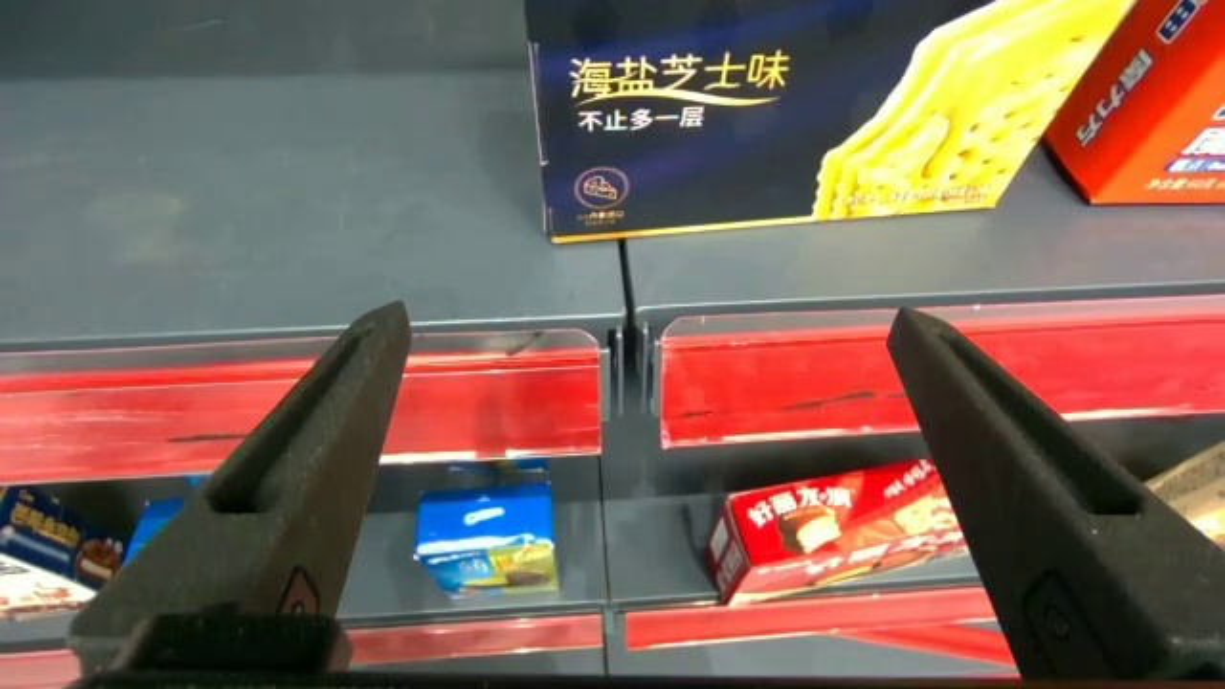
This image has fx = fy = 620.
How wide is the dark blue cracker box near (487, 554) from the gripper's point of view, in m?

0.094 metres

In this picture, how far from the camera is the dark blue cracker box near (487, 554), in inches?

17.2 inches

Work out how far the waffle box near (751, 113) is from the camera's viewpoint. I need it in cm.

17.6 centimetres

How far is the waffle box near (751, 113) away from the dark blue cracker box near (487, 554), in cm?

36.0 centimetres

